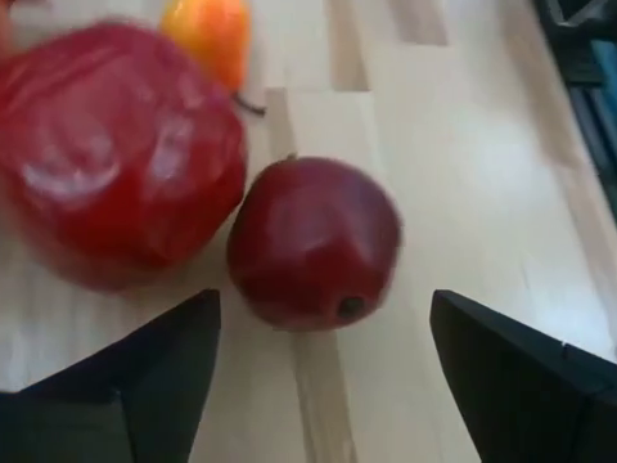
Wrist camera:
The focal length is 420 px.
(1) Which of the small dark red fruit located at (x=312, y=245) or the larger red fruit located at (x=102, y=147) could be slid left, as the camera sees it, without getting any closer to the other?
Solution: the larger red fruit
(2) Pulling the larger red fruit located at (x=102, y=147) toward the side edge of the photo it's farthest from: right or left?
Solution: right
